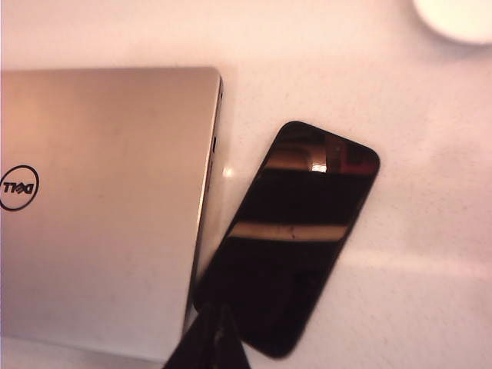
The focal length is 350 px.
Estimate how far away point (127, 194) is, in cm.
27.2
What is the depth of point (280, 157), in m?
0.27
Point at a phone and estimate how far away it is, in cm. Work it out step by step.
Location: (291, 239)
Edge pixels: (237, 211), (334, 259)
Apparent size = sqrt((334 - 237)^2 + (259 - 211)^2) = 108 px
Actual size ≈ 7.8 cm
Distance from the camera = focal length * actual size / apparent size = 350 * 7.8 / 108 = 25.3 cm
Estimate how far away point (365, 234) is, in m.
0.25
